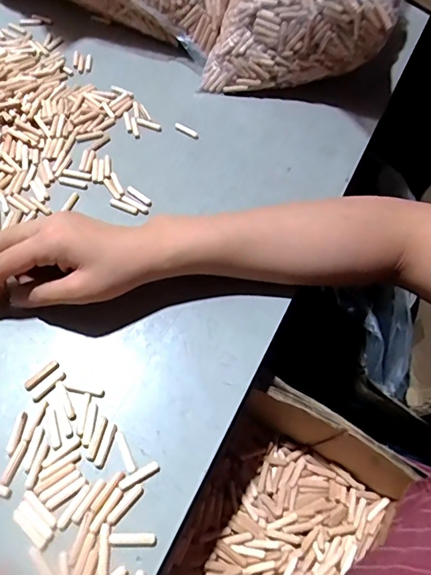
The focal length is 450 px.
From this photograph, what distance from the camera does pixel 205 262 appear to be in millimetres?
358

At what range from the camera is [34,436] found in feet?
1.066

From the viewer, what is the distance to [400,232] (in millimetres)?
366

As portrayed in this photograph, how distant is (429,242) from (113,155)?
307 millimetres

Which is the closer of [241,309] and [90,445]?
[90,445]

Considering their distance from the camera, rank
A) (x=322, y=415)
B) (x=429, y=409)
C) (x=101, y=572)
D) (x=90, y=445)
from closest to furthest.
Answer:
(x=101, y=572) → (x=90, y=445) → (x=322, y=415) → (x=429, y=409)

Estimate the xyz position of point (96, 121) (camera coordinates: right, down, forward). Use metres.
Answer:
(-0.129, -0.180, 0.466)

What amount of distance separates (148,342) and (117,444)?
0.079 m

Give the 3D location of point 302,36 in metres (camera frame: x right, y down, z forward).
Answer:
(0.090, -0.259, 0.445)

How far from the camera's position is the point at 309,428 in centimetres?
43.4

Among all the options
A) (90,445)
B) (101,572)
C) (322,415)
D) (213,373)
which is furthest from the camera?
(322,415)

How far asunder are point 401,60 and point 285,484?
50.6 cm

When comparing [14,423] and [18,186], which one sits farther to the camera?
[18,186]

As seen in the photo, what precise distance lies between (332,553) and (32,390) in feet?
0.956

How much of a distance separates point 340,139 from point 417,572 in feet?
1.263

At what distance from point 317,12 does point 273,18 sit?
0.148 ft

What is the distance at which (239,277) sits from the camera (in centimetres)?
38.3

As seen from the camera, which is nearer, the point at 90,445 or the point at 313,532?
the point at 90,445

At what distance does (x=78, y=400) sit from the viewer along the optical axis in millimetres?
339

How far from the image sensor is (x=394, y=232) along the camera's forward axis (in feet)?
1.201

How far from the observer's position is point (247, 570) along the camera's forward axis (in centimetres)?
38.4

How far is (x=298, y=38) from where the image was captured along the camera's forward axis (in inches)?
17.62

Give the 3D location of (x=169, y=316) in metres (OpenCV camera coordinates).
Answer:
(-0.039, 0.024, 0.378)
